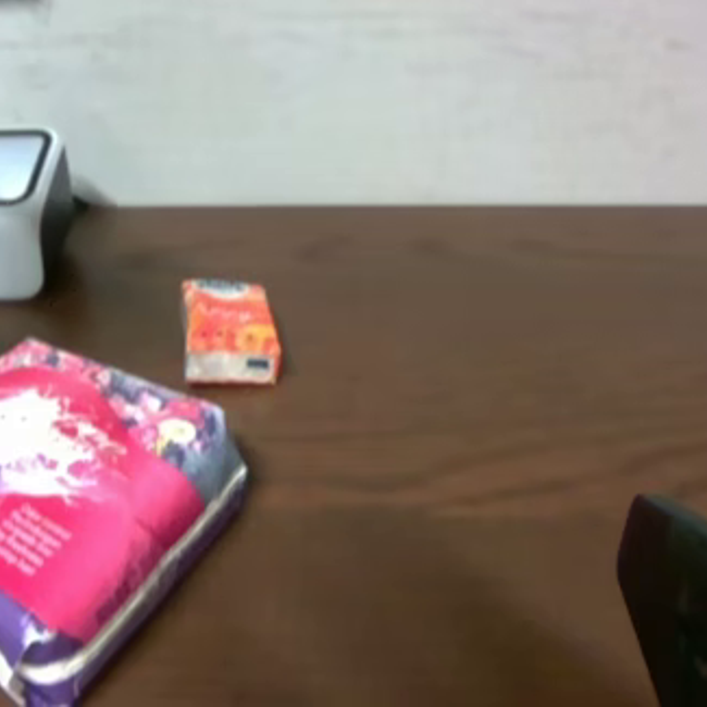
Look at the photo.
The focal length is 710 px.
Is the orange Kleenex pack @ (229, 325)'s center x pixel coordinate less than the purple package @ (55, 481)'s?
no
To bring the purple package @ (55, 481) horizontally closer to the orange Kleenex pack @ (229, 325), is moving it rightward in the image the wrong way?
no
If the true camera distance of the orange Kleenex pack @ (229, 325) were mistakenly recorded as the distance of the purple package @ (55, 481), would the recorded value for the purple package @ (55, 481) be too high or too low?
too high
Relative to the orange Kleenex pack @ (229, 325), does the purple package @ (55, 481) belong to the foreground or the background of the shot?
the foreground
